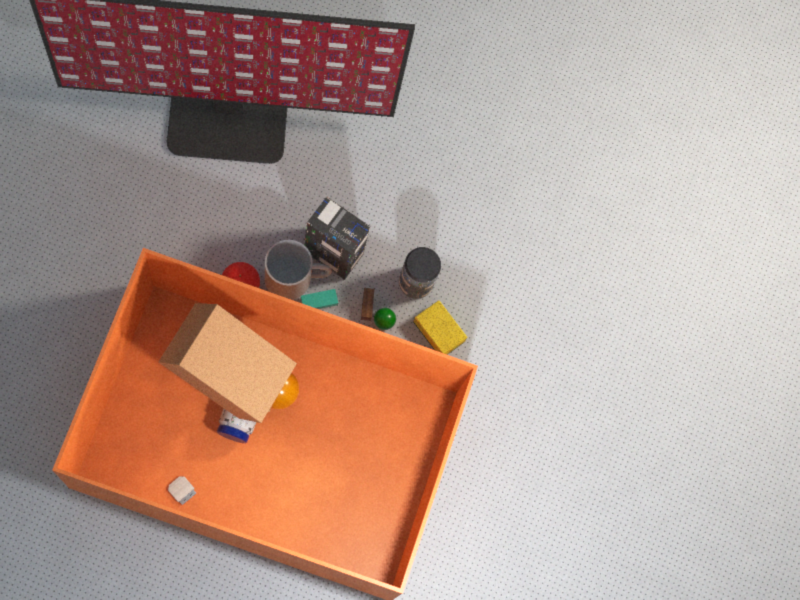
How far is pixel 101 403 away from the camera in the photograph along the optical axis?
2.58m

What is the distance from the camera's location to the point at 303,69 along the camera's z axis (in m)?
2.54

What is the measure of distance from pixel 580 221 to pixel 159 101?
831mm

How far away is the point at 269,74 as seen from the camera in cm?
257.0

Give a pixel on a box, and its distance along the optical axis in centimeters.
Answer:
[336, 237], 256.5 centimeters

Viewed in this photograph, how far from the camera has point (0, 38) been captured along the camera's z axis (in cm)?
278.8

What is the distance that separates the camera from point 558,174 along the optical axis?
2824 mm

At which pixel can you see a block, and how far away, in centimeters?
(367, 304), 269.7 centimeters

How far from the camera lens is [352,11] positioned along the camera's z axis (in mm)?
2871

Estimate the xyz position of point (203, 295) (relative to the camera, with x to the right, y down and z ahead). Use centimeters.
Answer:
(-35.2, -0.8, 263.3)

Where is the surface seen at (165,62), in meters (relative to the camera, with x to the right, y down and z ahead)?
(-0.406, -0.411, 2.546)

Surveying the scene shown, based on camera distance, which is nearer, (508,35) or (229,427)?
(229,427)

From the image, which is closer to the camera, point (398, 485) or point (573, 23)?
point (398, 485)

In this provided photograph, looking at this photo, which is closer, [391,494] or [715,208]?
[391,494]

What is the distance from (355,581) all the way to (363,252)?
620 mm

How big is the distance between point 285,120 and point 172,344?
1.831ft

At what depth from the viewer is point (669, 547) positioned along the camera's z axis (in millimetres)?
2660

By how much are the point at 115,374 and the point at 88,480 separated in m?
0.29

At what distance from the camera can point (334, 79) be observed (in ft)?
8.45
